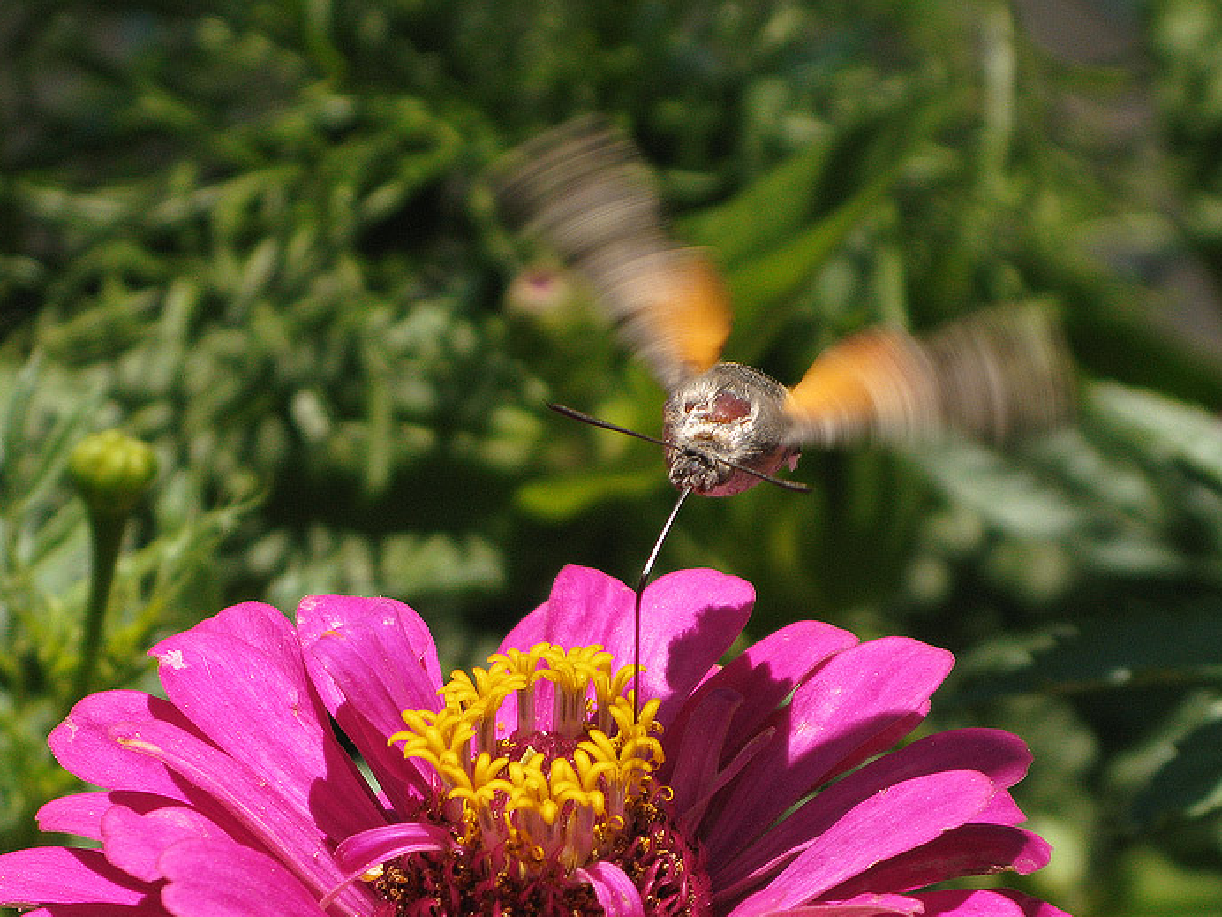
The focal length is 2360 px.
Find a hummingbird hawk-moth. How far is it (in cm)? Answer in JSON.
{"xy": [747, 401], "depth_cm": 16.3}
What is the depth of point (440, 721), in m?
0.17
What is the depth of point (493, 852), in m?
0.17
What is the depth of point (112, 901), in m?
0.15
